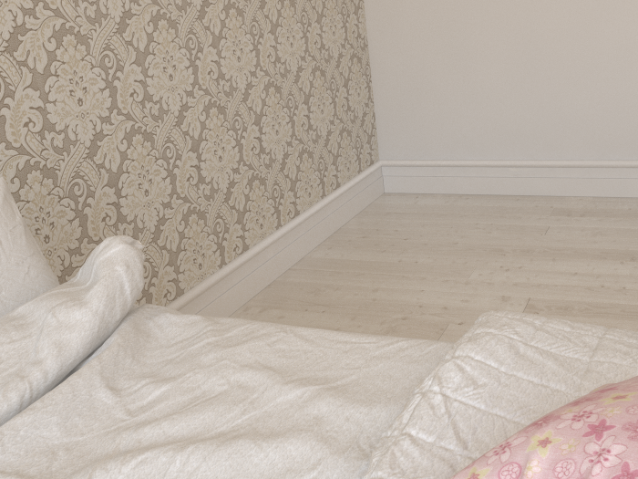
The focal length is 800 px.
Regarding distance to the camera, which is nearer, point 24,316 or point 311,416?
point 311,416

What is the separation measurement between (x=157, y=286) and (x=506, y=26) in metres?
1.86

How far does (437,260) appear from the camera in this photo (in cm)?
286

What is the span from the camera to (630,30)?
305cm

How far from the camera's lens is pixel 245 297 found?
270 cm

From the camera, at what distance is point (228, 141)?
2.59 m

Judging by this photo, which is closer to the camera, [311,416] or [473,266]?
[311,416]

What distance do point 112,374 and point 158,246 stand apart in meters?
1.14

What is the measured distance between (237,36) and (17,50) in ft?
3.00

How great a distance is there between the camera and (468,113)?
346 cm

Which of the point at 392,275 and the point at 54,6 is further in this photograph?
the point at 392,275

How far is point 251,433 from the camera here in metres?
1.04

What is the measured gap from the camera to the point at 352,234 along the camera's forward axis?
3.25 m

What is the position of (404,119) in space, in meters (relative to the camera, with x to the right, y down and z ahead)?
(0.39, -0.54, 3.60)

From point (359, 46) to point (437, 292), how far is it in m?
1.35

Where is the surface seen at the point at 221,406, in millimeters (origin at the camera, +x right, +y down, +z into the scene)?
(-128, 218, 1103)

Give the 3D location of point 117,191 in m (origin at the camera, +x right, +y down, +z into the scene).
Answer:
(-0.52, -0.13, 2.13)

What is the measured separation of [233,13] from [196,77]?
31 centimetres

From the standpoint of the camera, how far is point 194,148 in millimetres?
2425

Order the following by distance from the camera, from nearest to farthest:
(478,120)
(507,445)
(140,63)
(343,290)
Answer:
1. (507,445)
2. (140,63)
3. (343,290)
4. (478,120)

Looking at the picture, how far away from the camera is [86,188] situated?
2.03m

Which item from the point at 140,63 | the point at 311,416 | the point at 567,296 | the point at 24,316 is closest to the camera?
the point at 311,416

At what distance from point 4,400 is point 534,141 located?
2.70 m
